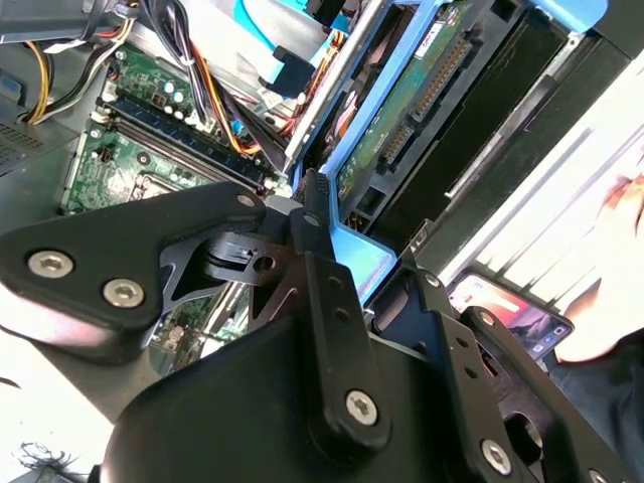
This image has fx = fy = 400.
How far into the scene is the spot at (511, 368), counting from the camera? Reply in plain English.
10cm, roughly.
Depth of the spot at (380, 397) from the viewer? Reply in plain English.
Somewhere near 7cm.
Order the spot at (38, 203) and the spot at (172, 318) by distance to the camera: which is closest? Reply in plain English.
Going with the spot at (38, 203).
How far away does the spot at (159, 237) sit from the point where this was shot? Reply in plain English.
Maybe 8cm.
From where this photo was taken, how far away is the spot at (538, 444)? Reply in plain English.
About 9cm from the camera.
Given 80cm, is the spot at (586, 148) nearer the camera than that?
Yes.
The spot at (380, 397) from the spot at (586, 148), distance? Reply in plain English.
It comes to 39cm.
